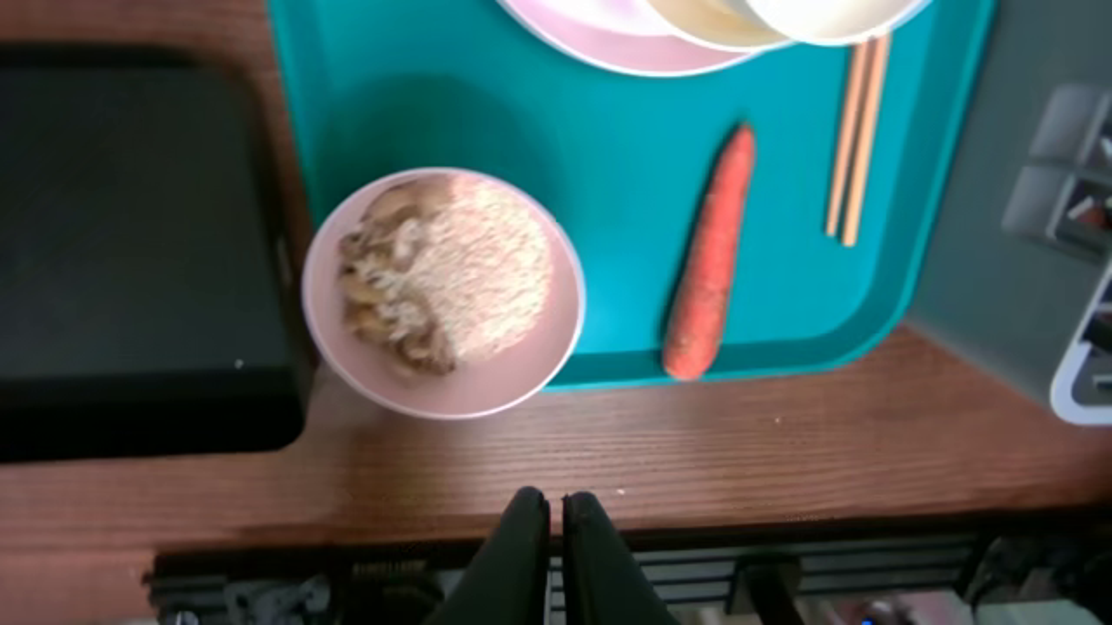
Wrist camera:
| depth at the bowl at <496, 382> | 27.9 cm |
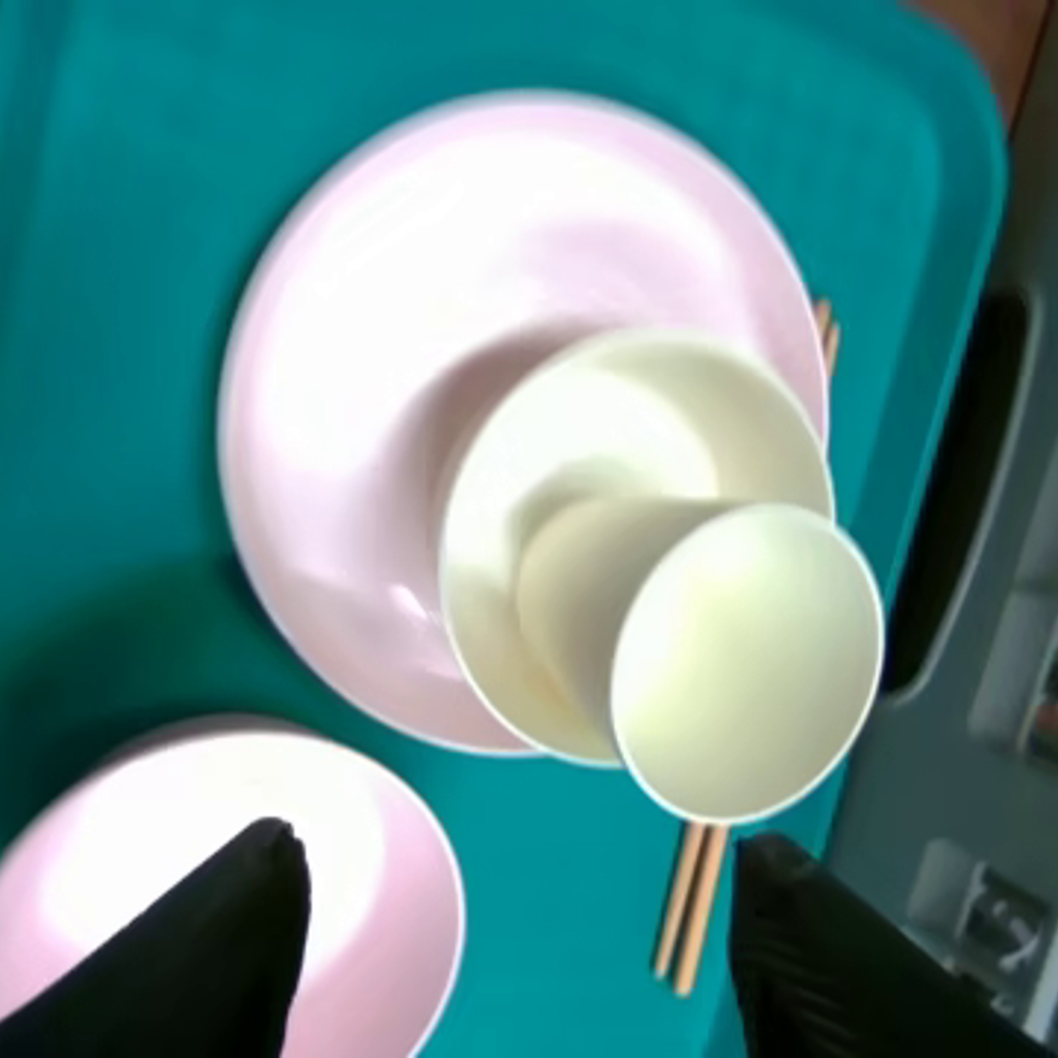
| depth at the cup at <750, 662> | 25.8 cm |
